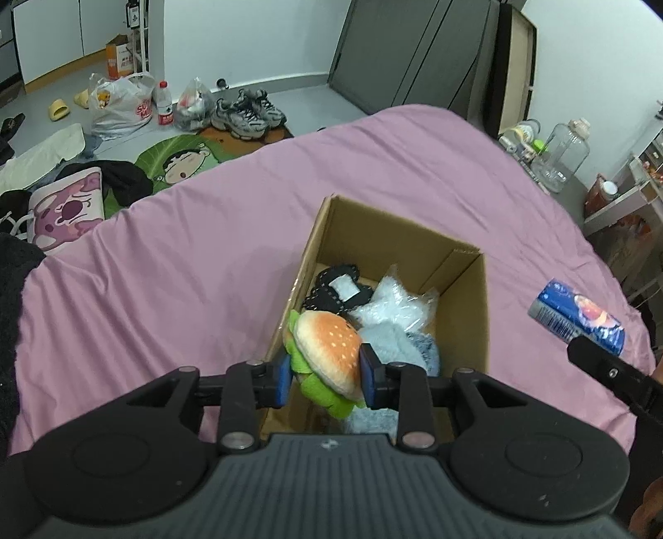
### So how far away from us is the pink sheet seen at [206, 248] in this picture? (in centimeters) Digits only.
30.3

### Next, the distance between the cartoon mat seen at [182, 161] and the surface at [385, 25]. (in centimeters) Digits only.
108.1

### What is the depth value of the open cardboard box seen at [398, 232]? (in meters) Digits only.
0.271

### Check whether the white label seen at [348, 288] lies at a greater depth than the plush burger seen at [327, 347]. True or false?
true

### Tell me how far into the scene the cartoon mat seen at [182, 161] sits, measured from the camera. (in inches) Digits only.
37.4

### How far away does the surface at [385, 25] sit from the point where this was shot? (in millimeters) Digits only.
1052

